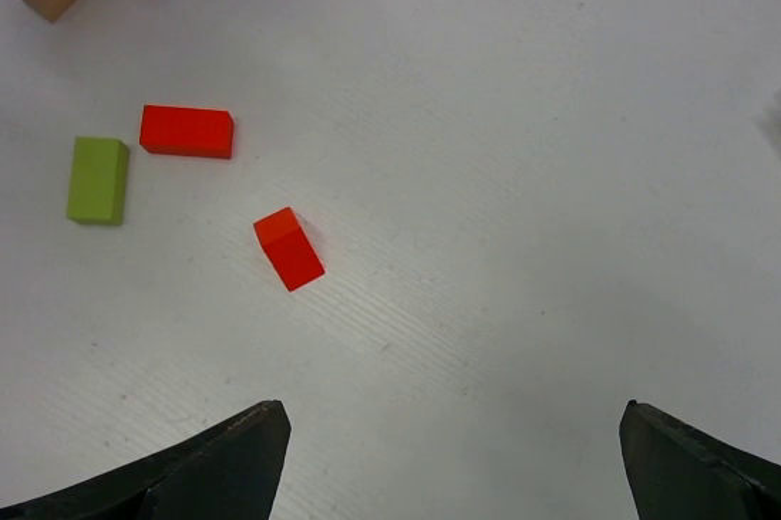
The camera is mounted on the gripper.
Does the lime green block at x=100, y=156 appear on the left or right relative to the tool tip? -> Left
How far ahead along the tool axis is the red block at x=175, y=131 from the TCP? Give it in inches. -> 8.8 inches
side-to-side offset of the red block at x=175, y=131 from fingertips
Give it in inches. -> 6.4 inches to the left
